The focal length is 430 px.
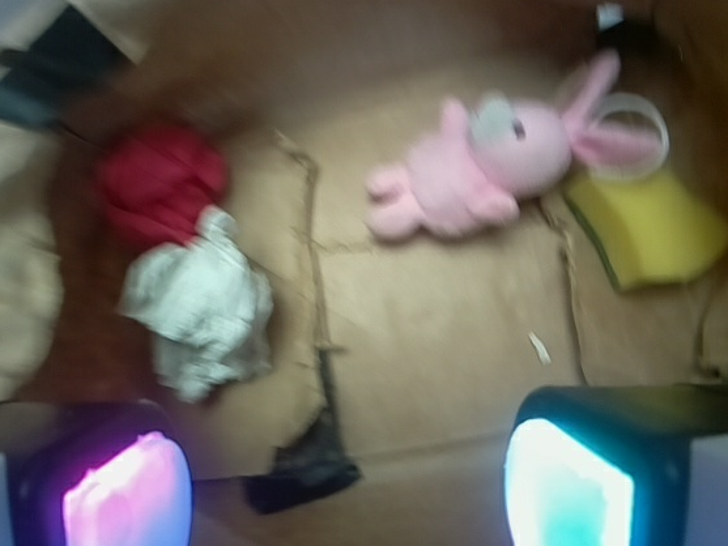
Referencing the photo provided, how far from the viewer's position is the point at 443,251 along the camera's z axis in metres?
0.19

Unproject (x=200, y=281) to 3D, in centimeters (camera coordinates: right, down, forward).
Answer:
(-5.8, 0.3, 15.0)

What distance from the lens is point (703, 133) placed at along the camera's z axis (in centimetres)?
16.5

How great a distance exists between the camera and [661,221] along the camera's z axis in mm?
160

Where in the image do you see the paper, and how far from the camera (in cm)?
(203,305), 14.8 cm

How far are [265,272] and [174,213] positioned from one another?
0.05m

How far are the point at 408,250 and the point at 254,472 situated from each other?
114 millimetres

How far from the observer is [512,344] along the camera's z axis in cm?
18.2

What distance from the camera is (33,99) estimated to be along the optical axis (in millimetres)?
102

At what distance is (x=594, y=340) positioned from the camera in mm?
178

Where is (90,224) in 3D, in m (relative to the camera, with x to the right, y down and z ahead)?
(-0.112, -0.020, 0.167)

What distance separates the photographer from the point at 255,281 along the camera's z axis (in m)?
0.16

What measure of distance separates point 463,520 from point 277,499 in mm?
77

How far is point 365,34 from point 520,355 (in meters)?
0.15

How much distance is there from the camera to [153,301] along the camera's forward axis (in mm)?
148
